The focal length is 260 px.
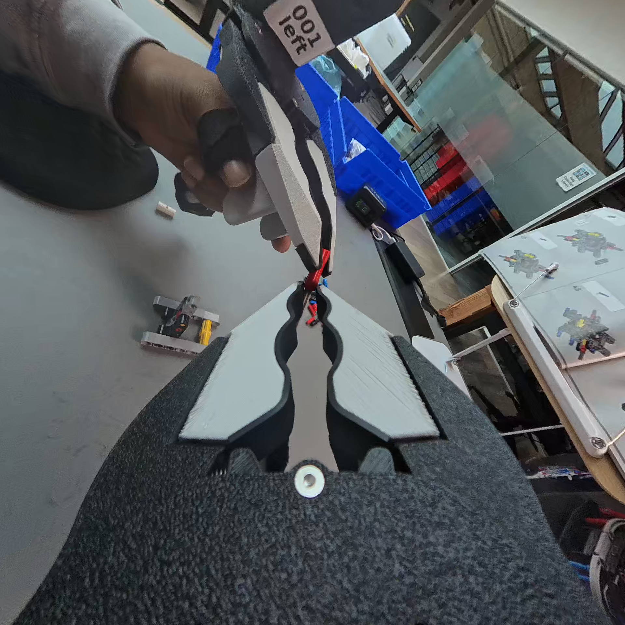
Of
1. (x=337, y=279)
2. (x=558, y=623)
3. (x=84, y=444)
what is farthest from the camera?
(x=337, y=279)

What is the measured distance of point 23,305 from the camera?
16.2 cm

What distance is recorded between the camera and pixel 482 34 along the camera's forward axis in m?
4.382

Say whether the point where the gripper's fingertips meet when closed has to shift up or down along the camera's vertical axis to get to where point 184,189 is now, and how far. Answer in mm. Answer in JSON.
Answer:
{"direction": "up", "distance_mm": 87}

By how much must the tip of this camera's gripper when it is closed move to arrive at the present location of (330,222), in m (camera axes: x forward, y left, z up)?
(0.001, -0.011, 0.038)

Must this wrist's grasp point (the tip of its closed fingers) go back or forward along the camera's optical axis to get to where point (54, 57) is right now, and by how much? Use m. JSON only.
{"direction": "forward", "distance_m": 0.025}

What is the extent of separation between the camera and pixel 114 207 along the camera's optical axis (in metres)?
0.230

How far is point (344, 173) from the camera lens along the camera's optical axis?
57.3cm

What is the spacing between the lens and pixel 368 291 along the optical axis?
471 mm

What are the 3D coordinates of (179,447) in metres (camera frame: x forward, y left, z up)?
(0.061, 0.031, -0.032)

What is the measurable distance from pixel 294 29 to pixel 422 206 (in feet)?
1.995

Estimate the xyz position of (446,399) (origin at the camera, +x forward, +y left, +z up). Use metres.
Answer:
(0.073, -0.037, -0.024)

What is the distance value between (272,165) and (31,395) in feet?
0.599

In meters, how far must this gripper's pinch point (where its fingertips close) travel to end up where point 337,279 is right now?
0.273

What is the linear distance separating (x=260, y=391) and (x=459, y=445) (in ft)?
0.171

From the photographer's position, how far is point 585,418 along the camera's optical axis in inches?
12.16

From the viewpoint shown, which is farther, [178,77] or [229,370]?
[178,77]

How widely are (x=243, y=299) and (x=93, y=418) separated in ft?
0.502

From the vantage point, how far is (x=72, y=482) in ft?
0.464

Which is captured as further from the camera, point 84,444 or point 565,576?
point 84,444

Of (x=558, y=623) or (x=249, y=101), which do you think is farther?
(x=249, y=101)

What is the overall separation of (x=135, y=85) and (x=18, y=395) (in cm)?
20.5

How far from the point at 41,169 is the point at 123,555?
0.854 ft

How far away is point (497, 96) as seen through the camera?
3990mm

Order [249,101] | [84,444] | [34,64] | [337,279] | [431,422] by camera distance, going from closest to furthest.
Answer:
[431,422], [249,101], [84,444], [34,64], [337,279]

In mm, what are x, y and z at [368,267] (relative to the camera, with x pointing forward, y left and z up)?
(517, -110, 90)

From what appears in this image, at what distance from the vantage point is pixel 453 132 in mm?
4450
